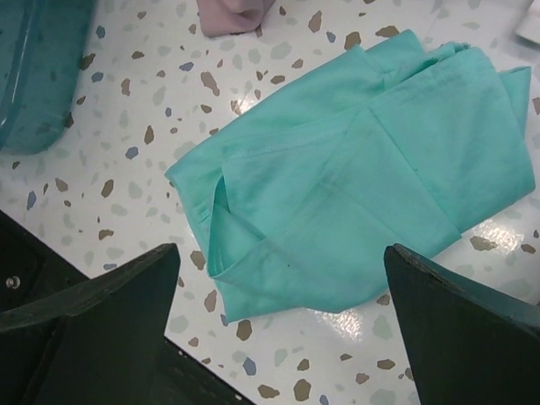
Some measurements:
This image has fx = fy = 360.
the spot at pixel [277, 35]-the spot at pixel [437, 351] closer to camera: the spot at pixel [437, 351]
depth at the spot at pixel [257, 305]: 30 cm
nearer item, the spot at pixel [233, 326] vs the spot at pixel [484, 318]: the spot at pixel [484, 318]
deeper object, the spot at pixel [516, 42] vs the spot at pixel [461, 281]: the spot at pixel [516, 42]
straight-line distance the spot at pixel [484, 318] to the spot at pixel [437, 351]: 3 cm
